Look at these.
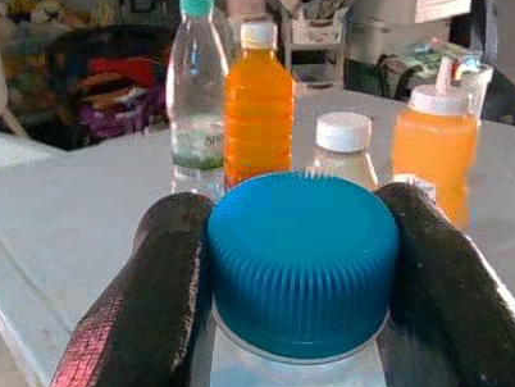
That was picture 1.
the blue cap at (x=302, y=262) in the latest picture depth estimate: 2.9 in.
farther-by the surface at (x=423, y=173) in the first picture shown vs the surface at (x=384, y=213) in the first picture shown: 10.0 in.
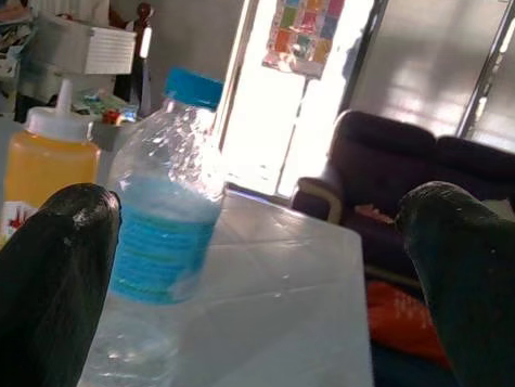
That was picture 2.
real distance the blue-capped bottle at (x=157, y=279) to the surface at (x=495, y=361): 6.5 in.
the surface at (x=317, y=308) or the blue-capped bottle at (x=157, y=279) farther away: The surface at (x=317, y=308).
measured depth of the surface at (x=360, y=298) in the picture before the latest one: 2.9 in.
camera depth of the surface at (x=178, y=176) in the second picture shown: 8.3 in.
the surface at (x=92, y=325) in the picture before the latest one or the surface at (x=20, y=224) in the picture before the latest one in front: The surface at (x=92, y=325) in the picture before the latest one.
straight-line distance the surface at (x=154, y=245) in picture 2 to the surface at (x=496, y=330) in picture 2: 6.3 in.
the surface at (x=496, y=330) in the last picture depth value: 2.8 in.
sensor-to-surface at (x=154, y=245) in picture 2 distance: 8.1 in.
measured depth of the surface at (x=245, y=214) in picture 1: 3.3 in.
